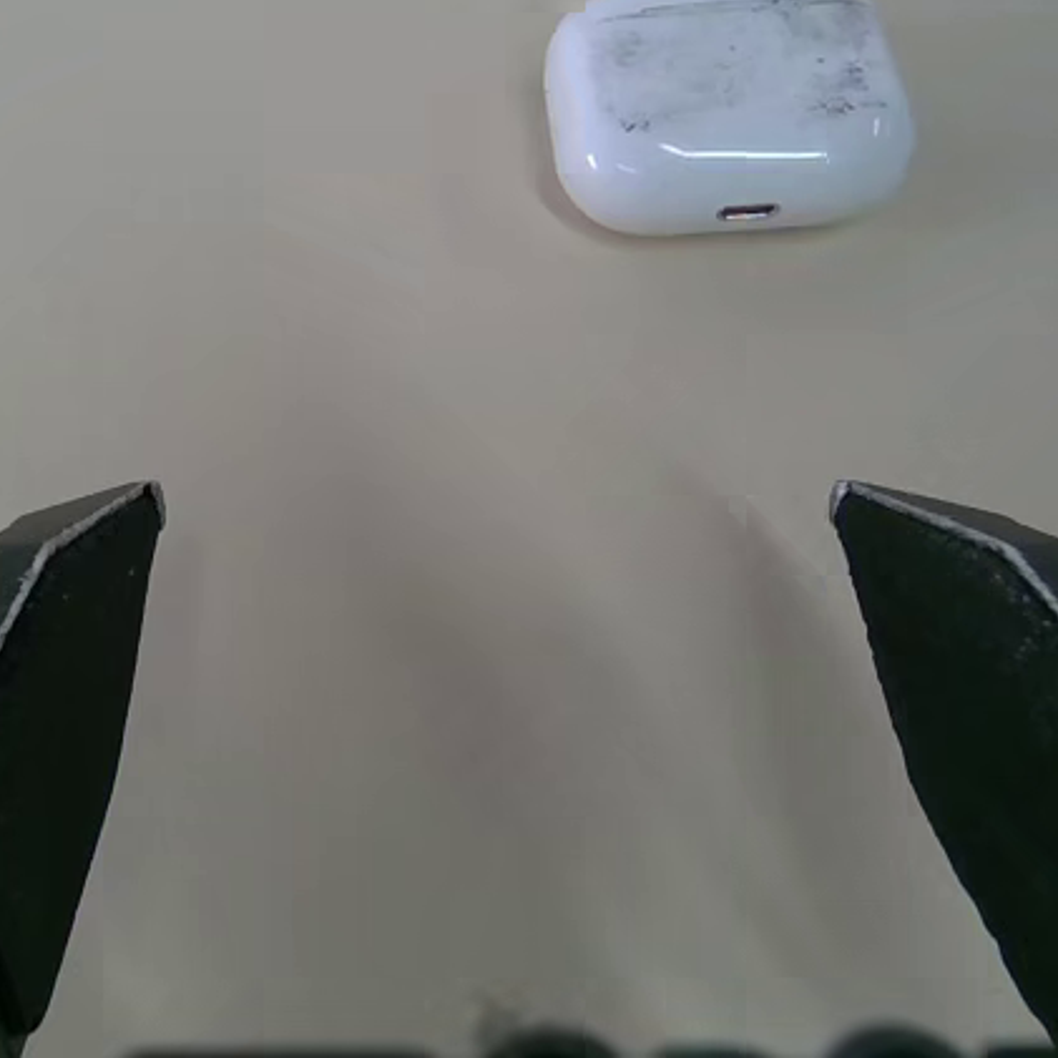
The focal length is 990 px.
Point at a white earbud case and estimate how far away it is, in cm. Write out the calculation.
Position in the image: (722, 104)
Endpoints: (548, 120), (904, 90)
Size in the image = sqrt((904 - 548)^2 + (120 - 90)^2) = 357 px
Physical size ≈ 5.0 cm
Depth = focal length * physical size / size in the image = 990 * 5.0 / 357 = 13.9 cm
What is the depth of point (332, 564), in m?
0.119
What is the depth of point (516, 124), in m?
0.156
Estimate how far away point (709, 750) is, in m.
0.106
